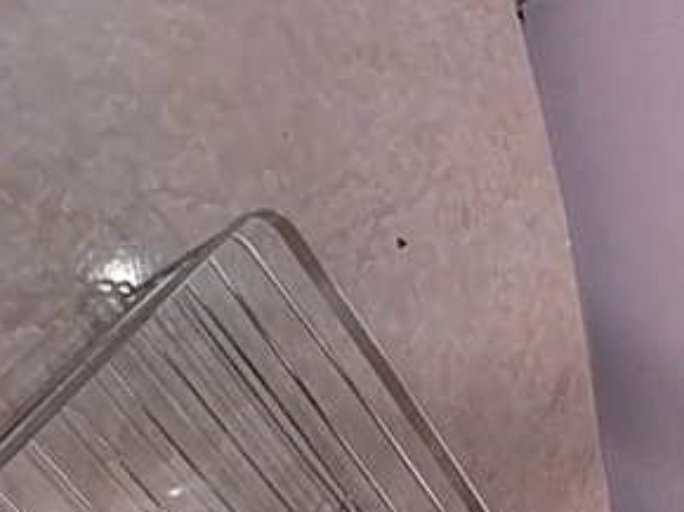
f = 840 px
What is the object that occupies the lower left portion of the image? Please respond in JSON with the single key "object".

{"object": "wire rack"}

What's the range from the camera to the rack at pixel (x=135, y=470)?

Maybe 450 mm.

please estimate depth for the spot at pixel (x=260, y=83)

The depth is 571 mm.

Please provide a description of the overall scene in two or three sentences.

A wire rack with thin parallel bars rests on a mottled, pinkish-beige surface that reflects a bright spot of light. A small dark speck lies on the surface, and a plain lavender area borders it.

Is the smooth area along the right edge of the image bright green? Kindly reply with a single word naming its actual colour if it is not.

Lavender

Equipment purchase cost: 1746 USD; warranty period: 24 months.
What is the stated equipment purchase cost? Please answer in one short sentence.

The equipment purchase cost is 1746 USD.

